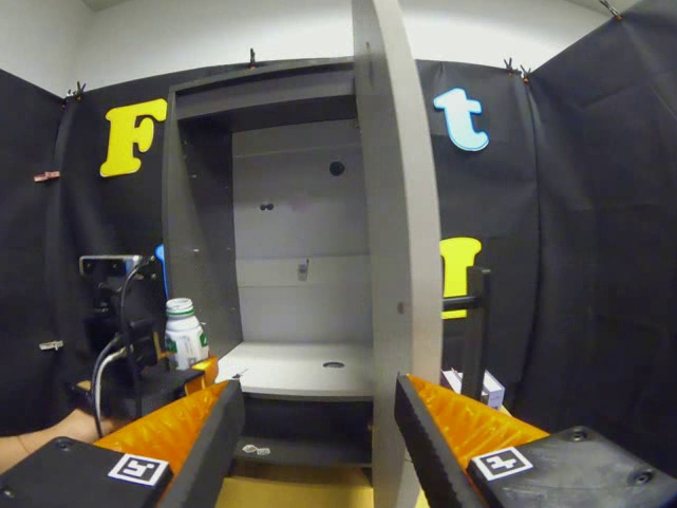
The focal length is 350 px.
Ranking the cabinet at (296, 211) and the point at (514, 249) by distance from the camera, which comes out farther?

The point at (514, 249).

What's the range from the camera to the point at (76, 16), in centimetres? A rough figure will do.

About 97 cm.

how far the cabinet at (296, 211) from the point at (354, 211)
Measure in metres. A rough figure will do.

About 0.15 m.

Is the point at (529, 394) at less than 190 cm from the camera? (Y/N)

Y.

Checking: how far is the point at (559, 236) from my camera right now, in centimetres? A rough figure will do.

About 100 cm.

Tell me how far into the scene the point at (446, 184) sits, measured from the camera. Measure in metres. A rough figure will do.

About 1.09 m.

